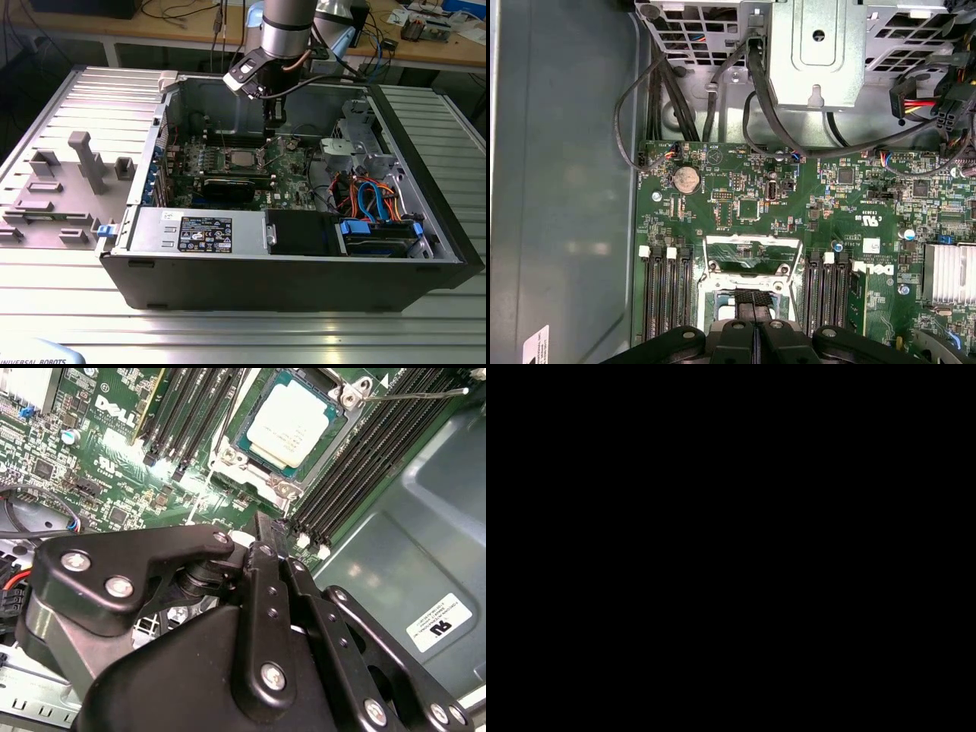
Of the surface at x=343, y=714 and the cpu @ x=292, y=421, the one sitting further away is the cpu @ x=292, y=421.
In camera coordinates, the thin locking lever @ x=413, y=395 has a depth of 14.9 cm.
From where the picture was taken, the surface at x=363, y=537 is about 22.9 cm away.
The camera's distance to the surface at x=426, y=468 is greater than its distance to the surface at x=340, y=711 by 14.0 cm.
